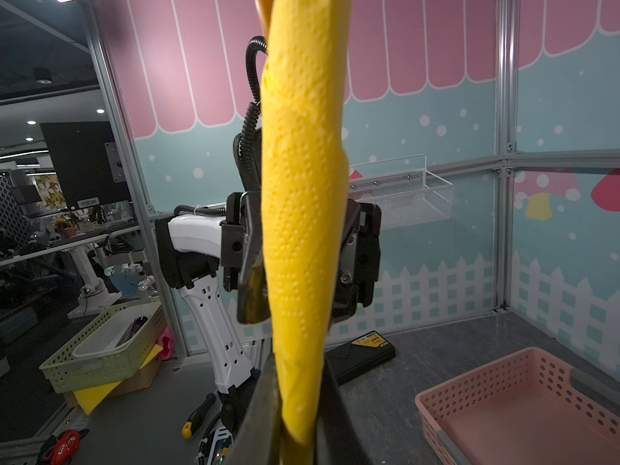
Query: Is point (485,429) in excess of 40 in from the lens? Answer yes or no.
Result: No
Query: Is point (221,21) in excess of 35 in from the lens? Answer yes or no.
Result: No
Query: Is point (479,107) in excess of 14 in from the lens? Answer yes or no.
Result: Yes
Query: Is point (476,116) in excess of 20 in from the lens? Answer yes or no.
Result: Yes
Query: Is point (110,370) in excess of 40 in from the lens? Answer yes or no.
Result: No
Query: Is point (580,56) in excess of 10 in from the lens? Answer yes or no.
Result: Yes
